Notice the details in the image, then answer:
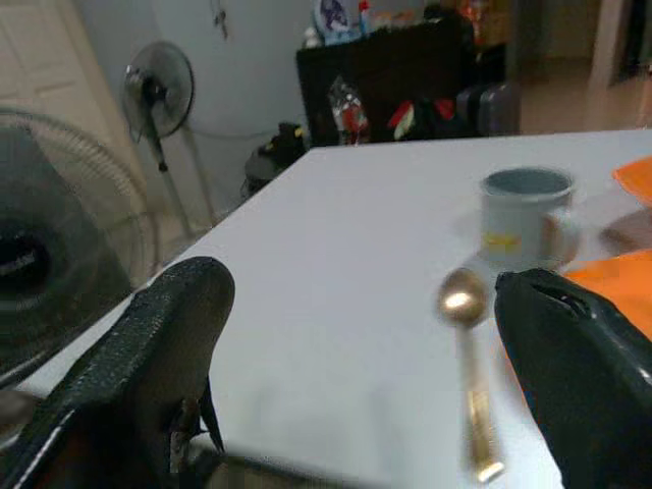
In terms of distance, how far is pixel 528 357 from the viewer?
86mm

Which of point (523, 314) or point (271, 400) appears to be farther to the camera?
point (271, 400)

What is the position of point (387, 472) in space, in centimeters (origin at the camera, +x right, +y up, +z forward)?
(3.6, -13.9, 25.2)

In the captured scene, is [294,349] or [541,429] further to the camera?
[294,349]

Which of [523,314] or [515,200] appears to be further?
[515,200]

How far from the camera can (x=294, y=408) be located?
0.307 meters

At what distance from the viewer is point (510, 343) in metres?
0.095

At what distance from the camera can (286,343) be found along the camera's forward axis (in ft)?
1.211

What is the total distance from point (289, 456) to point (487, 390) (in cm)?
14.0

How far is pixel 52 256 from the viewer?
0.658m

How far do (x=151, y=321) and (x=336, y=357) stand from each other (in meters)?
0.290

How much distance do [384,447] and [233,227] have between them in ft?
1.380

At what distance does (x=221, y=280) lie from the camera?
3.71 inches

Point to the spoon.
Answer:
(468, 357)

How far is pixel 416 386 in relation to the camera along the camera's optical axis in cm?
30.1

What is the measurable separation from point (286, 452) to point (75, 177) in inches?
25.10

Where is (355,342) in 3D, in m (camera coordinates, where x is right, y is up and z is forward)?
(0.022, -0.084, 0.354)

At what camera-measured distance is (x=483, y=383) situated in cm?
28.7
